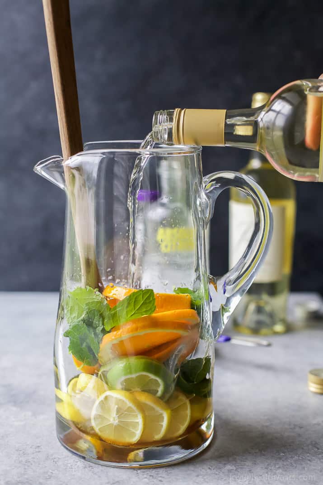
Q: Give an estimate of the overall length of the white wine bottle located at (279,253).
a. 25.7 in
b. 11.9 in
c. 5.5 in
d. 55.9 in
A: b
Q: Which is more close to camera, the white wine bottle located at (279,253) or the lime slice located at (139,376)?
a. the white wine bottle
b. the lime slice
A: b
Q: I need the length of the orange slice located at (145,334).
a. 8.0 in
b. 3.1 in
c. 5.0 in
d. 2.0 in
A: b
